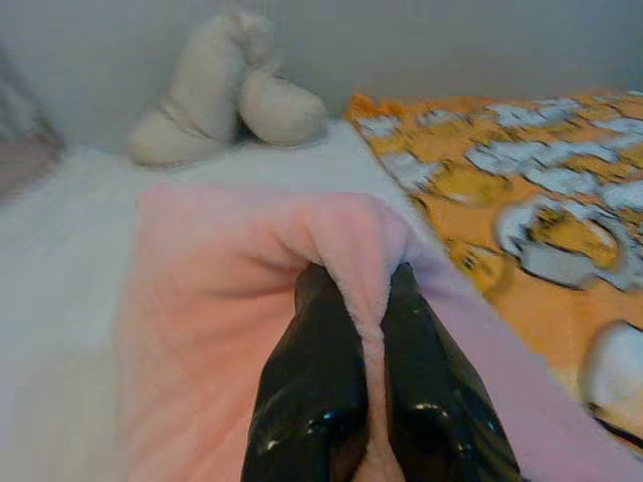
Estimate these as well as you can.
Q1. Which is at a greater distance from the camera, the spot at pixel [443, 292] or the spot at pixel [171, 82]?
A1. spot at pixel [171, 82]

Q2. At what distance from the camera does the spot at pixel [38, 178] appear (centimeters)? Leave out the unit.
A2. 91.4

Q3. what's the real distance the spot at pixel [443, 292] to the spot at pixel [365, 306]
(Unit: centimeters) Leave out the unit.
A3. 6.1

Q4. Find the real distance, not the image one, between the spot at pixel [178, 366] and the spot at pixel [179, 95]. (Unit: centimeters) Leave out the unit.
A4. 89.7

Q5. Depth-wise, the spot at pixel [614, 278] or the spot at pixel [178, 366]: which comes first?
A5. spot at pixel [178, 366]

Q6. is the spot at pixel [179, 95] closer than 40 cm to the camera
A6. No.

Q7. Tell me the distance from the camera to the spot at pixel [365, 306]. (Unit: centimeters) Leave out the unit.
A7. 6.9

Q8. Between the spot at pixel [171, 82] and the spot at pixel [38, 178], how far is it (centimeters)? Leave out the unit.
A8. 36.6

